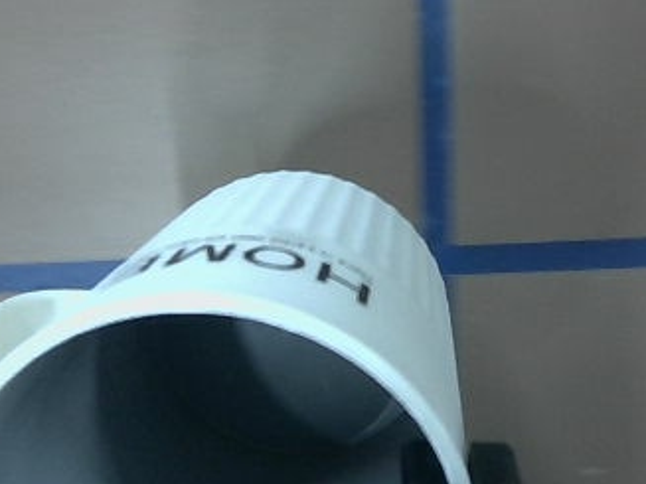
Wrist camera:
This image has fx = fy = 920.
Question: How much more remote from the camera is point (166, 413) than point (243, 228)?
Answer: 60mm

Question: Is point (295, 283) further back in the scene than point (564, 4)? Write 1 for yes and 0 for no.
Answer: 0

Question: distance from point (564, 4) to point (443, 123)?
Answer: 51mm

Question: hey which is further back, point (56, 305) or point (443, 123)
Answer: point (443, 123)

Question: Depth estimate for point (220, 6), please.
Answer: 280mm

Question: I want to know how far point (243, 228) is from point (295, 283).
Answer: 29mm

